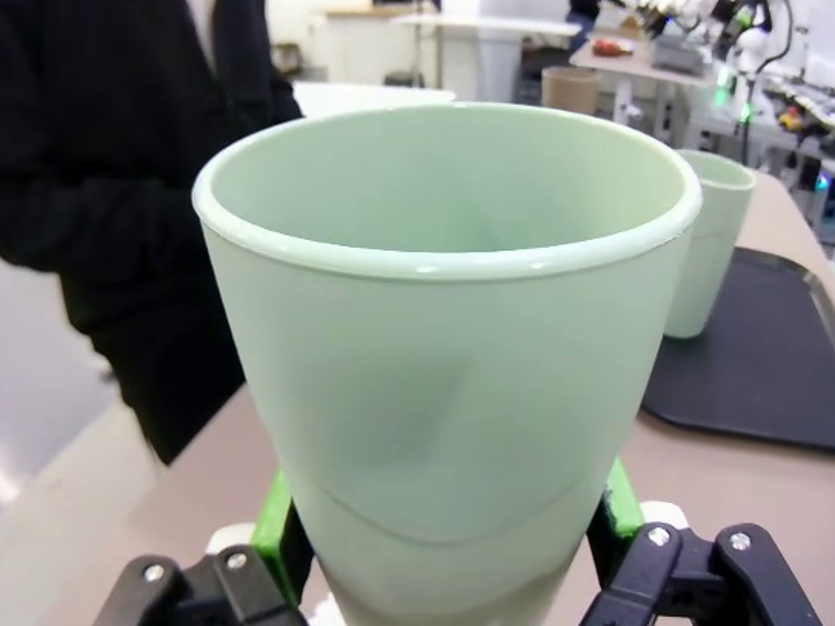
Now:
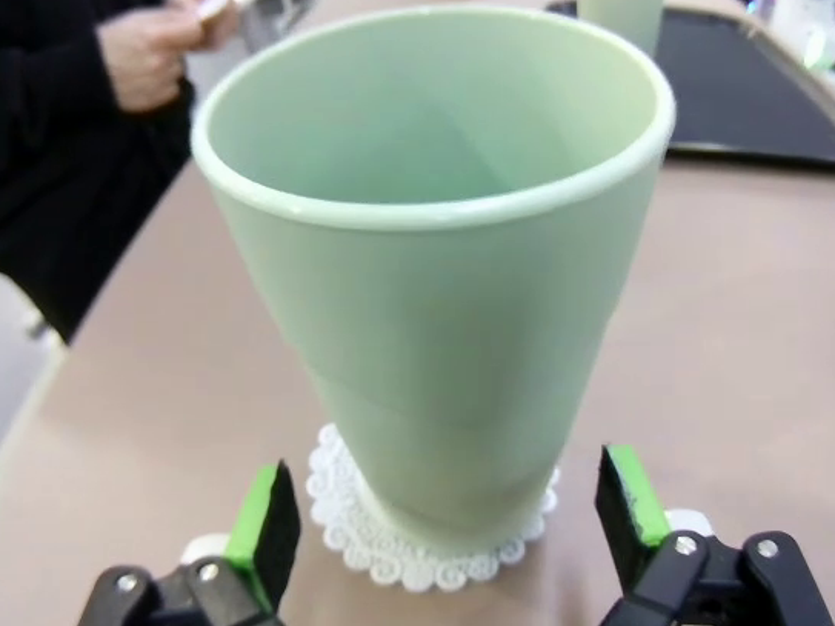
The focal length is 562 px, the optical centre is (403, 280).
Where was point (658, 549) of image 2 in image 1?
on the gripper
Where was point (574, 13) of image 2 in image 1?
hidden
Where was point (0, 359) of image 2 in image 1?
[64, 389]
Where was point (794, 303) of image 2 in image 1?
hidden
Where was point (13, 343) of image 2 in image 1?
[80, 379]
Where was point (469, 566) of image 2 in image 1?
out of view
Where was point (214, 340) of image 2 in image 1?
hidden
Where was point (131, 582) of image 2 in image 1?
on the gripper
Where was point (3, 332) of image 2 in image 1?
[73, 366]
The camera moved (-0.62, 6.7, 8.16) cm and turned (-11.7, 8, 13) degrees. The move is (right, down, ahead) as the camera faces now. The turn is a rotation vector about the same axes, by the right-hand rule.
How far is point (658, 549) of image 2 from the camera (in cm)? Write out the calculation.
In image 1: it moves with the camera, so can't triangulate
Estimated depth ≈ 8.6 cm
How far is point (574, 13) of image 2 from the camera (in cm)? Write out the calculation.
In image 1: hidden, so can't triangulate
Estimated depth ≈ 54.7 cm
